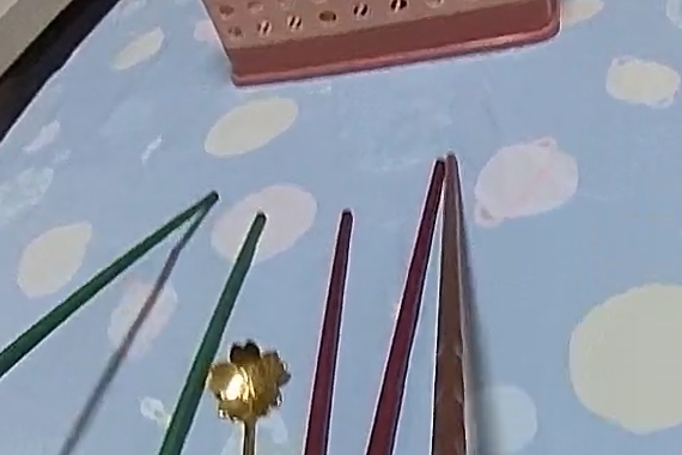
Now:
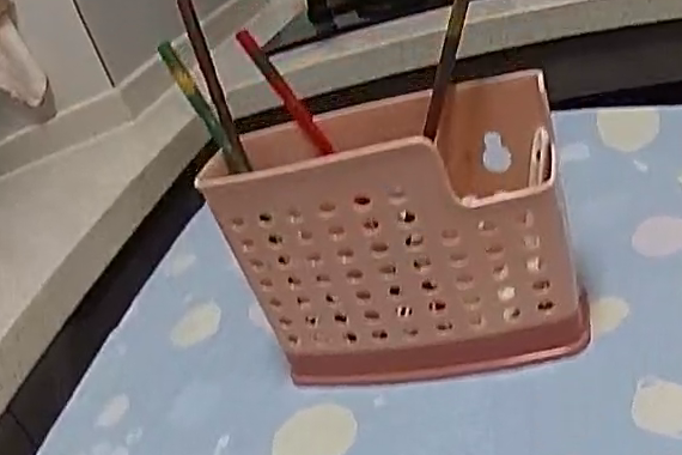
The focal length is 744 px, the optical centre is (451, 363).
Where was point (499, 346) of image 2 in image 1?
[458, 28]
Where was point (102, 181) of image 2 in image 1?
out of view
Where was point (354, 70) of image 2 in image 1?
out of view
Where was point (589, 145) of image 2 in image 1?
out of view
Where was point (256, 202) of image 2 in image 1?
out of view
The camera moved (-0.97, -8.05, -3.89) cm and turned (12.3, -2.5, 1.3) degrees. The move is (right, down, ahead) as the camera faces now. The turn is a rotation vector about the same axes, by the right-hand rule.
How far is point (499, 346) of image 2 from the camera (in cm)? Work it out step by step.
Same point in image 1: (458, 28)
Lens distortion: too large to triangulate
Depth ≈ 41.0 cm
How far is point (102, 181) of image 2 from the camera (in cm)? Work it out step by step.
Same point in image 1: out of view, so can't triangulate
Depth ≈ 72.9 cm
